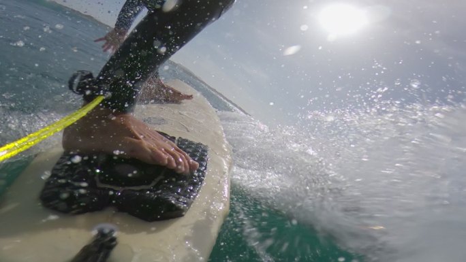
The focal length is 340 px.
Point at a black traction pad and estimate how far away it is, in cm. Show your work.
Position in the image: (124, 184)
Edges: (43, 187), (203, 180)
Size in the image = sqrt((203 - 43)^2 + (187 - 180)^2) = 160 px
True size: about 28.0 cm
Depth = focal length * true size / size in the image = 340 * 28.0 / 160 = 59.5 cm
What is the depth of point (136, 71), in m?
0.666
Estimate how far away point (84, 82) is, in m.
0.712
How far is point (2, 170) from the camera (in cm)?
64.4
